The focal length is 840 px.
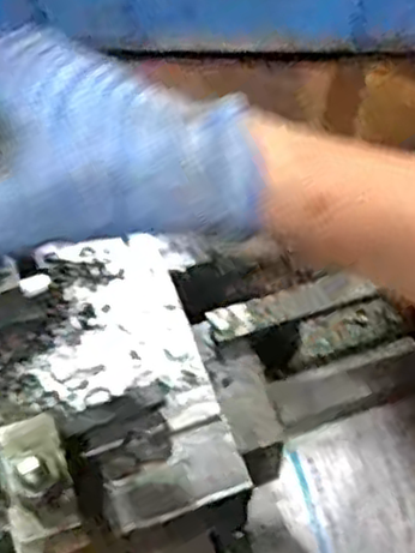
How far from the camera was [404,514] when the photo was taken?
22.18 inches

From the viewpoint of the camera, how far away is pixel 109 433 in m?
0.402

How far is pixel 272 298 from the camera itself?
51.3 centimetres

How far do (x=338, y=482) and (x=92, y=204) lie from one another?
1.164 ft

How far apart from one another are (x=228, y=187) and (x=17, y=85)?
76 mm

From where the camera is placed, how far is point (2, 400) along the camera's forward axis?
42.1 centimetres

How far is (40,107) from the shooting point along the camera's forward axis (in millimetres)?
271

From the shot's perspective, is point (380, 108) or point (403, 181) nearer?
point (403, 181)

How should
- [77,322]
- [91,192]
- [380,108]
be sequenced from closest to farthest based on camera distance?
[91,192]
[77,322]
[380,108]

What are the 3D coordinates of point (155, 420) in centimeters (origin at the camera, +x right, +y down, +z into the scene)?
(-2.6, 7.0, 41.2)

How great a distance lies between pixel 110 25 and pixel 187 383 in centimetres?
28.2

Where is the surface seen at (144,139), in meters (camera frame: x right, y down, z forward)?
(-0.021, -0.045, 0.275)

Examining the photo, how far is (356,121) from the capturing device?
637mm

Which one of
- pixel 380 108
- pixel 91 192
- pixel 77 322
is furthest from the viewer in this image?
pixel 380 108

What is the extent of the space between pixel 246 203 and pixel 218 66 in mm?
363

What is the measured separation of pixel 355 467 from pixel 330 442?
0.076 ft

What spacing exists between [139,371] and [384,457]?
0.213 meters

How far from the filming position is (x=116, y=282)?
46.2 centimetres

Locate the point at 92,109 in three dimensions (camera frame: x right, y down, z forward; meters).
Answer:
(-0.038, -0.054, 0.275)

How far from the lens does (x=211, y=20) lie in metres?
0.576

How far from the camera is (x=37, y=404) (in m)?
0.421

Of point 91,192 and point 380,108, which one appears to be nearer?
point 91,192
